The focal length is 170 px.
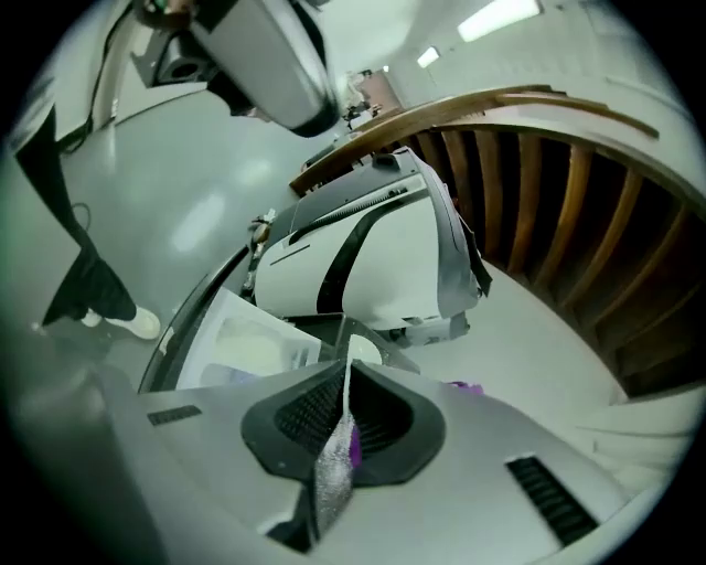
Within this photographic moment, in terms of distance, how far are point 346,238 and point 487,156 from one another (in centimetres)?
110.0

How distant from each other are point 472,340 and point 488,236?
2.978 feet

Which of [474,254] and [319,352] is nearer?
[319,352]

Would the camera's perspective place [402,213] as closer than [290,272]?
Yes

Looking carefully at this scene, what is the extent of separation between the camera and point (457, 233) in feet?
1.28

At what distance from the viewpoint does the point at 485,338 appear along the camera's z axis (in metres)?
1.11

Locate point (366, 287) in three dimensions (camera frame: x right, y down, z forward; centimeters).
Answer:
(3.8, 2.3, 46.7)

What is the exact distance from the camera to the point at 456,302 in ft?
1.50

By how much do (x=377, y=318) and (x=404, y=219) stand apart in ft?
1.05

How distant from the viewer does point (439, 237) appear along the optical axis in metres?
0.38

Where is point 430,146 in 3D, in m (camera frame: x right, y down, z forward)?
(0.620, -1.068, 1.055)

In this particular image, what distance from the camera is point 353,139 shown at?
1.00 m

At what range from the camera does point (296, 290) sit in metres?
0.55

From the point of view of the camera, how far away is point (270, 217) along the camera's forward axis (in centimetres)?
96.0

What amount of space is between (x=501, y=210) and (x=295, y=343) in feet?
5.18

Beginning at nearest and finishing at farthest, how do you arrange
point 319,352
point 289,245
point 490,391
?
point 319,352, point 289,245, point 490,391

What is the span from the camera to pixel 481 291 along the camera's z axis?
49.0cm
